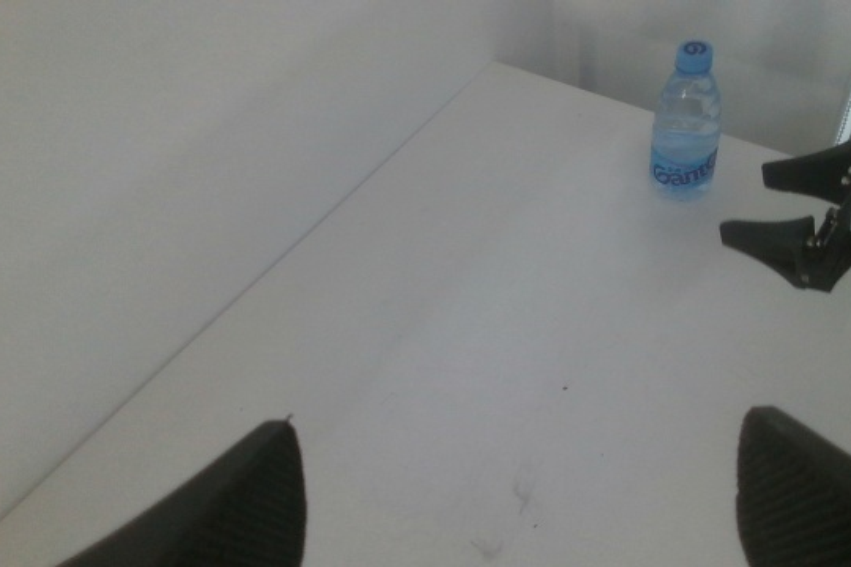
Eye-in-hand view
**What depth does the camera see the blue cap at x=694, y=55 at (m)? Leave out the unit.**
0.608

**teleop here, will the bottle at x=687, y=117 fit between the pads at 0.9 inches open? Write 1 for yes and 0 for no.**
0

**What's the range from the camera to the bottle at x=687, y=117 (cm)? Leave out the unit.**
64.2

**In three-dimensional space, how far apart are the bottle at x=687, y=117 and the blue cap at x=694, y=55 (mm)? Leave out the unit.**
56

